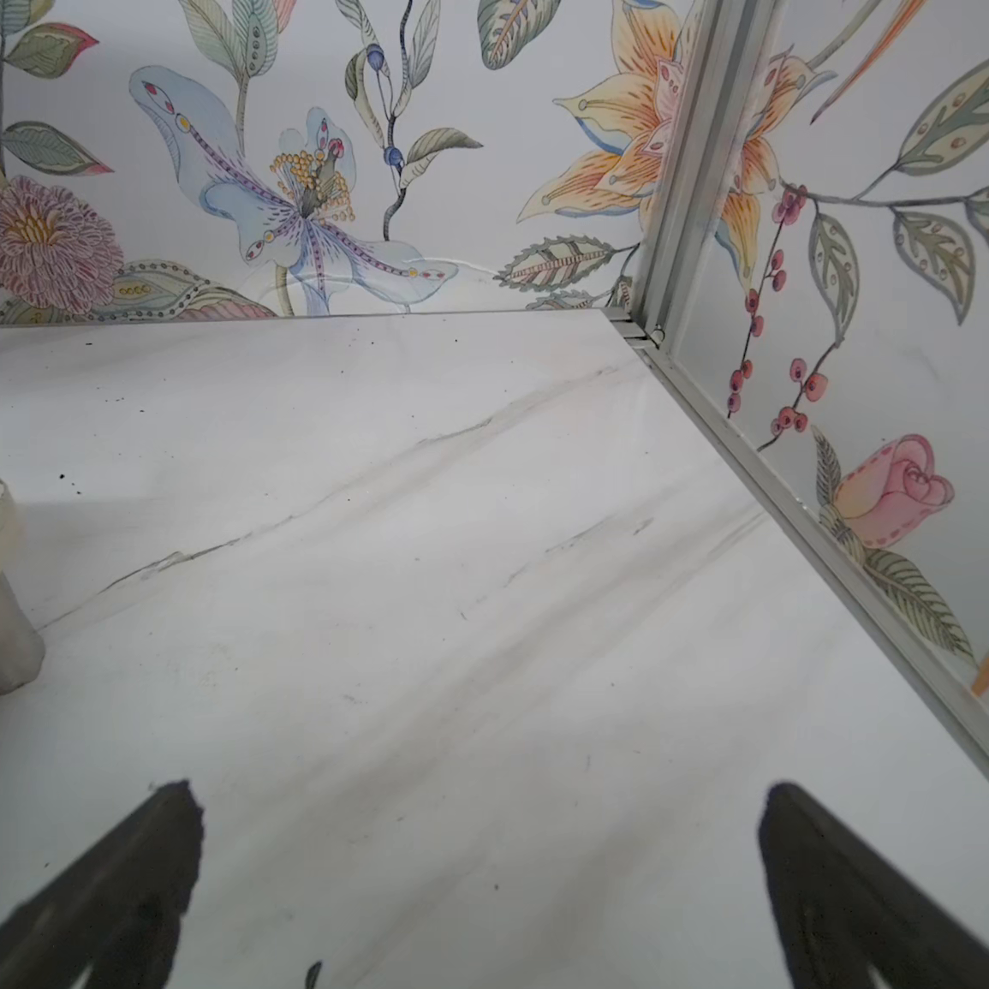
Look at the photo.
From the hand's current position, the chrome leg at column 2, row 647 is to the left.
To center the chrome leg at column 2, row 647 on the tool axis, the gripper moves 15.3 centimeters to the left and 4.2 centimeters down.
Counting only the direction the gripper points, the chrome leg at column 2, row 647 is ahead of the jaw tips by 8.6 centimeters.
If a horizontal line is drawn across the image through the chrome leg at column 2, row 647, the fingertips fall below it.
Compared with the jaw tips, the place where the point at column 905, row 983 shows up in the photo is lower.
